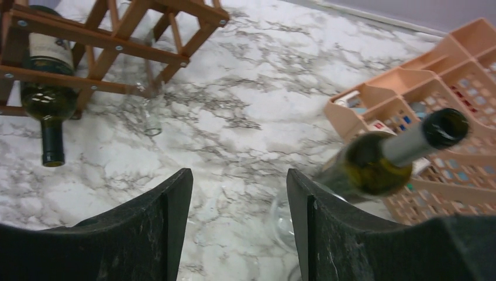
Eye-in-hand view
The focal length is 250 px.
With col = int(2 * x / width), which index would the brown wooden wine rack at (24, 20) get, column 1 or column 0?
=> column 0
If this photo were mirrored side-to-side, on which side of centre would the brown wooden wine rack at (24, 20) be: right or left?
=> right
